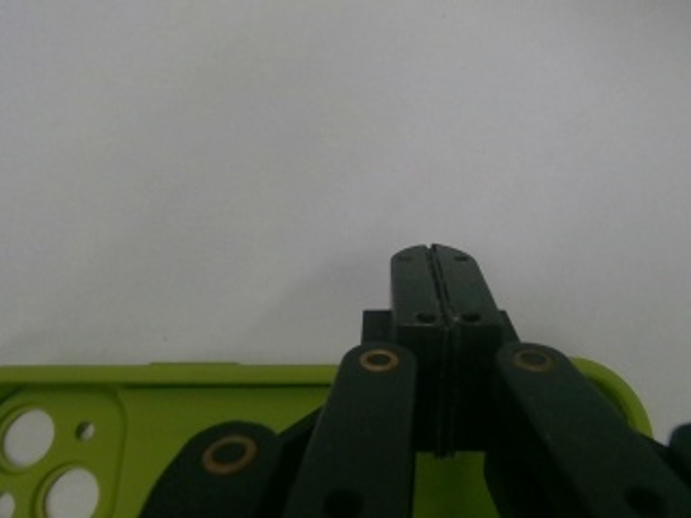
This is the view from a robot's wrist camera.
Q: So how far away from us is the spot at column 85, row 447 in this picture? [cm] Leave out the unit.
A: 10.9
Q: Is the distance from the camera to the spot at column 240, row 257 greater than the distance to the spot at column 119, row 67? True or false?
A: false
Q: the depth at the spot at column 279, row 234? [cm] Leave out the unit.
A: 12.5
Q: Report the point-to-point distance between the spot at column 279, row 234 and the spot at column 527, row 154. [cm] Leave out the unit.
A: 7.1
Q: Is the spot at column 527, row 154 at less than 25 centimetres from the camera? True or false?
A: true
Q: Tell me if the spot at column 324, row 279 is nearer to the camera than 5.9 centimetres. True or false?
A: false
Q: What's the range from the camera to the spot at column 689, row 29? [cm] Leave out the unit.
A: 13.6
